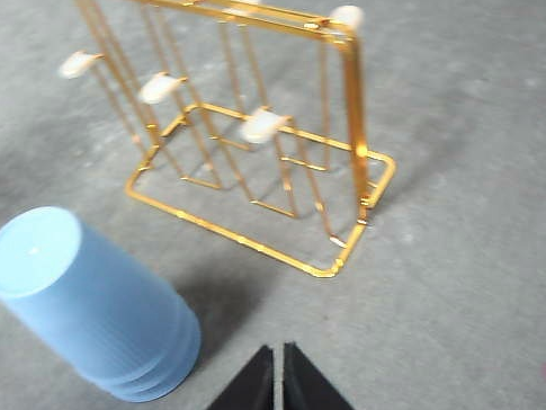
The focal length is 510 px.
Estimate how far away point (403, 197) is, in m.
0.420
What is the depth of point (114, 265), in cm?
29.8
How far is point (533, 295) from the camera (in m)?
0.354
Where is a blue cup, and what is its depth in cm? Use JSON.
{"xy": [105, 313], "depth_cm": 29.4}
